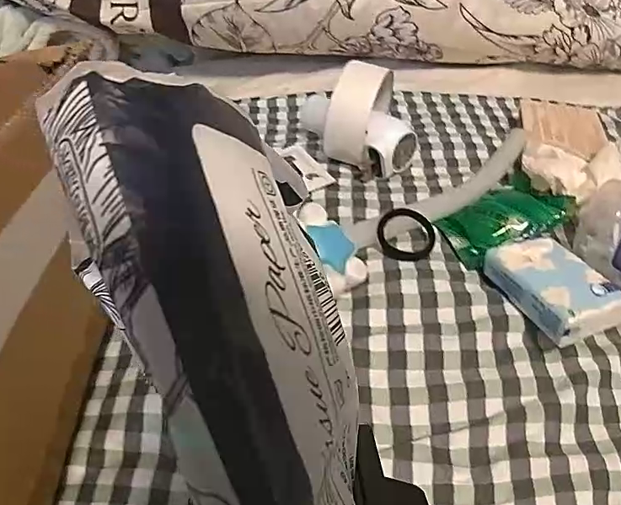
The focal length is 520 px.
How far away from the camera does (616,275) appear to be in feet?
0.88

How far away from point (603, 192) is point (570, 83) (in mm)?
311

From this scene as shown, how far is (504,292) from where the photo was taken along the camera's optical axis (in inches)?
11.03

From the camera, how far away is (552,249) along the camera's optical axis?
0.28 m

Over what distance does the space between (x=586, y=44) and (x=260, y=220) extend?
1.897ft

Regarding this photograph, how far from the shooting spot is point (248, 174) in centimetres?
7.5

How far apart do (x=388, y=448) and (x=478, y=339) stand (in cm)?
7.9

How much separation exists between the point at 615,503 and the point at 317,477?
0.652ft

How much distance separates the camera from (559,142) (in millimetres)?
366

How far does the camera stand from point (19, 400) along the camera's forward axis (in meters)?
0.17

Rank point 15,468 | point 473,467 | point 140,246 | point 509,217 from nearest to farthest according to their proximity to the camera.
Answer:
point 140,246, point 15,468, point 473,467, point 509,217

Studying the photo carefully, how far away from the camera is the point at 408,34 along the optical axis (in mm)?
497

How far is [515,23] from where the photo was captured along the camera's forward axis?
486mm

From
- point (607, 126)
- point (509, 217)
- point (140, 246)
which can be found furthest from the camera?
point (607, 126)

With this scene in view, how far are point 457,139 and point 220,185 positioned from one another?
385 millimetres

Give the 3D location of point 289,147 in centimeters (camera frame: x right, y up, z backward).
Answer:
(-1.7, 8.7, -42.2)

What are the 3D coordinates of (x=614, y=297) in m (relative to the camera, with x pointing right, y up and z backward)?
(0.159, -0.020, -0.238)

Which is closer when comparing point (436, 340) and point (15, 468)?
point (15, 468)

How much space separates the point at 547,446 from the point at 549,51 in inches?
18.04

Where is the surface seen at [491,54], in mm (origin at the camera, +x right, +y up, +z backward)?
(196, 221, -516)

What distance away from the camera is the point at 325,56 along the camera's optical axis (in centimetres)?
58.9

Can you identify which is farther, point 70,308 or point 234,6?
point 234,6

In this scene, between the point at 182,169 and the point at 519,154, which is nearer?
the point at 182,169
